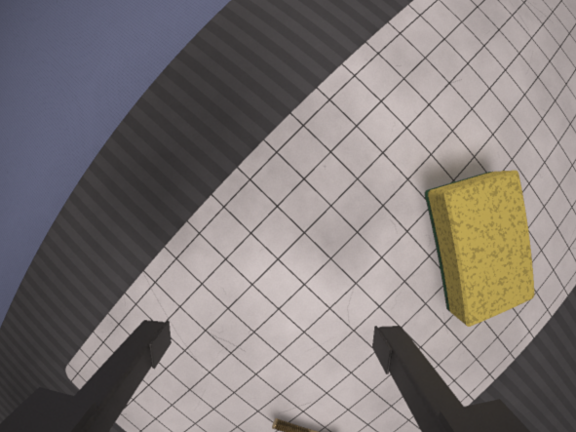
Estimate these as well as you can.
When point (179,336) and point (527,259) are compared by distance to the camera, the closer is point (527,259).
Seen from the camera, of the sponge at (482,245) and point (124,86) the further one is point (124,86).
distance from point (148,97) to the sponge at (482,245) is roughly 25 cm
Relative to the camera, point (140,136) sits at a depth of 23 cm.
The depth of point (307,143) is 23 cm.
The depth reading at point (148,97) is 23 cm.
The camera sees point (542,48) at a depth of 22 cm.
